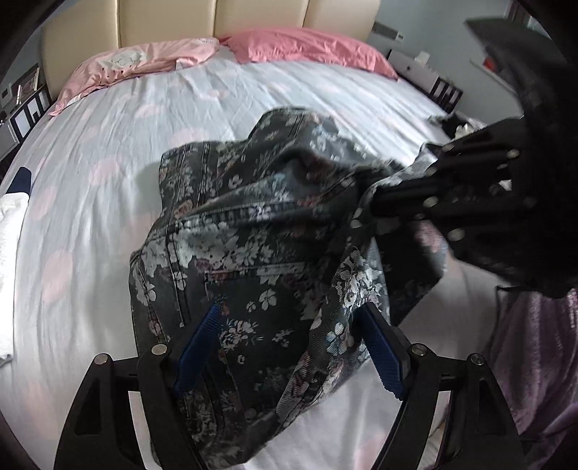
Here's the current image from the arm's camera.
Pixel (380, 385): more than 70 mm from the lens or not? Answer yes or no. yes
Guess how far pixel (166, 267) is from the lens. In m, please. 0.156 m
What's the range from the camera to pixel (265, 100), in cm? 39.3 cm
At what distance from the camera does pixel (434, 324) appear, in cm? 20.8 cm
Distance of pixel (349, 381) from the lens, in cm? 17.1 cm
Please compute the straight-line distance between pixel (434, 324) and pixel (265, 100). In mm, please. 490 mm
